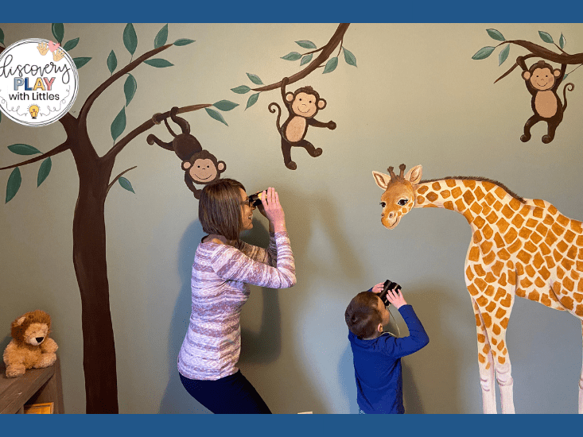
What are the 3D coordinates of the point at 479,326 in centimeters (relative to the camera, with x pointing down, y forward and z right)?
(55, 238, 96)

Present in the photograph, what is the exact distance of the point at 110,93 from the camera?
230cm

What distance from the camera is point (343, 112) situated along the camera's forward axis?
2304 mm

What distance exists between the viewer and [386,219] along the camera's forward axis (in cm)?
234

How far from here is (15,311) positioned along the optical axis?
2.33 metres

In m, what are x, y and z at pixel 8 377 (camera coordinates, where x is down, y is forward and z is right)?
(0.77, 2.22, -1.37)

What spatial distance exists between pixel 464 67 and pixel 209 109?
4.22 ft

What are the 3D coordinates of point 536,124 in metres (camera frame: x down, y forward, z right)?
(-0.47, 2.34, 1.23)

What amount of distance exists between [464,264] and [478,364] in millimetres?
525

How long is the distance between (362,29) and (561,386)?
6.85 feet

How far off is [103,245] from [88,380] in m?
0.70

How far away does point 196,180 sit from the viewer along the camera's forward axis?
2.31 m

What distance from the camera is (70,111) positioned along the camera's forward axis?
90.4 inches

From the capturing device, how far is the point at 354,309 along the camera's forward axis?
210 centimetres

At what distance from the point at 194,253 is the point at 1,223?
976mm

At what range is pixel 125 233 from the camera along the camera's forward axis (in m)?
2.33

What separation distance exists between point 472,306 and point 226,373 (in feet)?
4.19

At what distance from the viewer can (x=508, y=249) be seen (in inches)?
92.2
